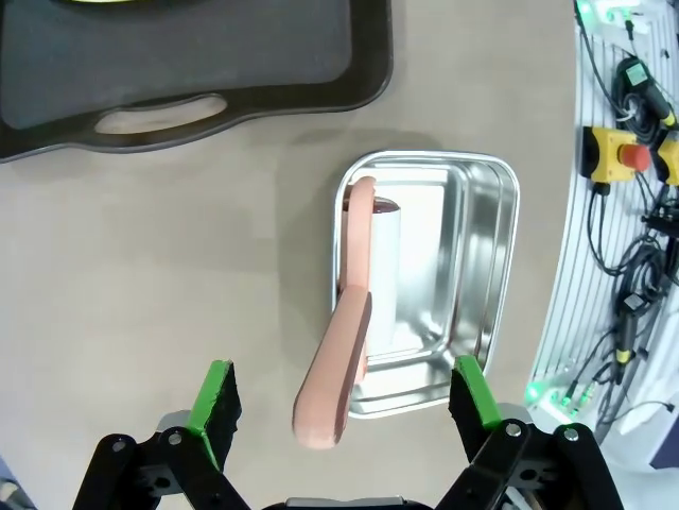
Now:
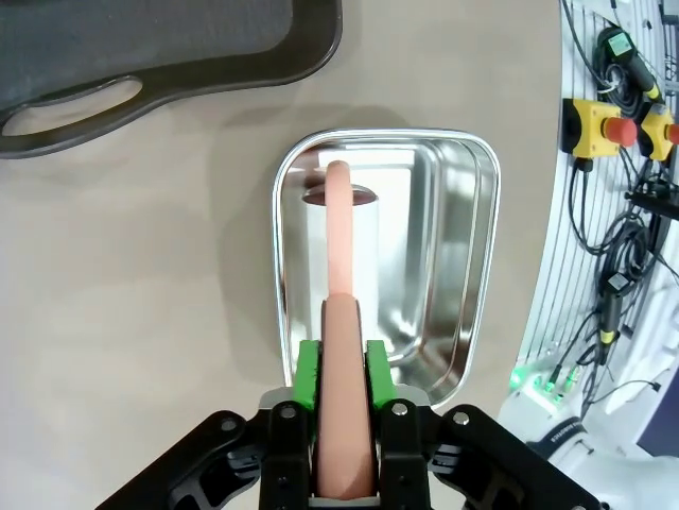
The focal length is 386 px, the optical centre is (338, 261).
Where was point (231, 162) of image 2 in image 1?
[296, 173]
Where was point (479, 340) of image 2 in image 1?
[498, 342]
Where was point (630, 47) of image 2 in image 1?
[646, 77]
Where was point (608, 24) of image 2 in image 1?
[627, 55]
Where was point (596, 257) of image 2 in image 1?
[613, 278]
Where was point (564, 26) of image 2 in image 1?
[585, 58]
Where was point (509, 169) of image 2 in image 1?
[528, 189]
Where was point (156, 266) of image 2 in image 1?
[224, 258]
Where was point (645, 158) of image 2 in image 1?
[662, 183]
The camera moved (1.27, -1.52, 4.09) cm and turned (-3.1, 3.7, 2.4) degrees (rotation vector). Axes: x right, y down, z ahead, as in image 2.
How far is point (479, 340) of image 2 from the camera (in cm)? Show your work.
In image 1: (498, 342)
Lens distortion: too large to triangulate
Depth ~ 32.7 cm
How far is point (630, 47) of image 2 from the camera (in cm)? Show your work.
In image 1: (646, 77)
Lens distortion: too large to triangulate
Depth ~ 37.6 cm
